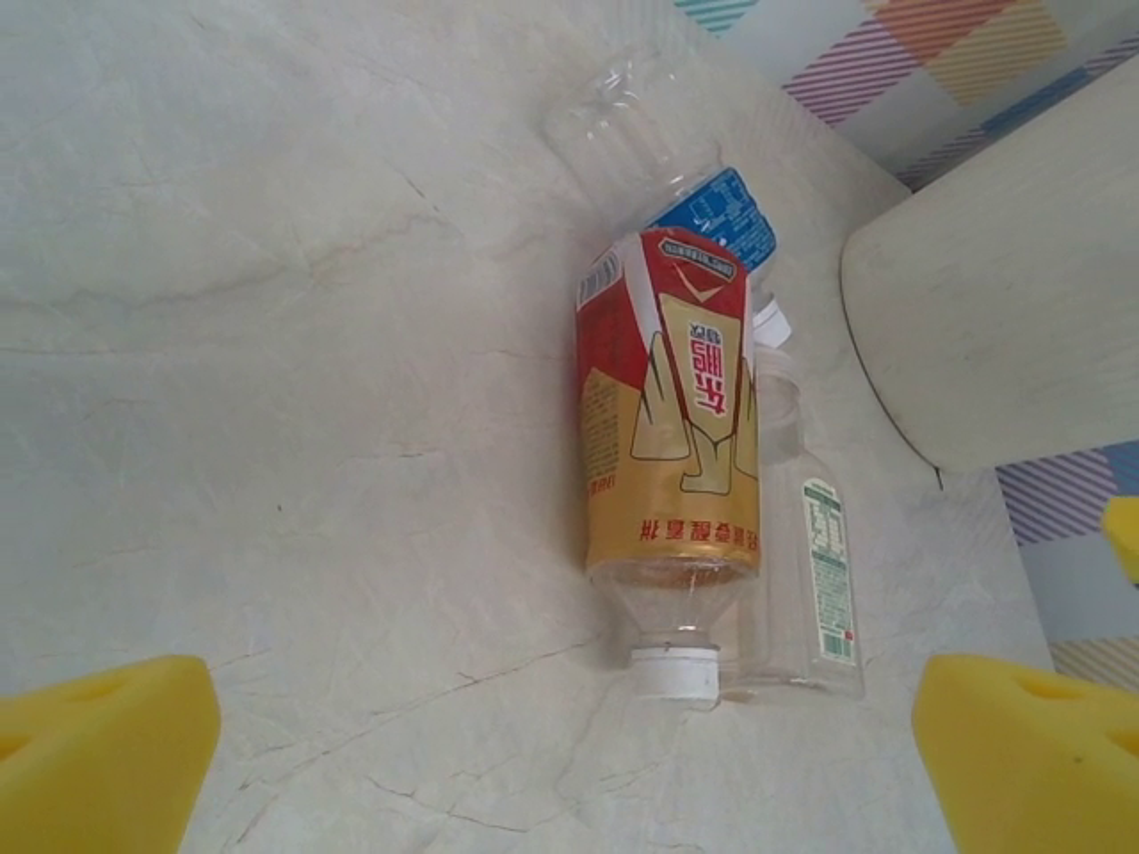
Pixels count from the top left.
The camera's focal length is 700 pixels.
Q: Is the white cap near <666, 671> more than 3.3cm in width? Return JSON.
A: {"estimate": false}
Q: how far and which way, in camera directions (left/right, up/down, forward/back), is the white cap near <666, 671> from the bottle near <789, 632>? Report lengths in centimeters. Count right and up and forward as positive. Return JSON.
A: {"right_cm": -5.0, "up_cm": -0.6, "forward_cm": -2.6}
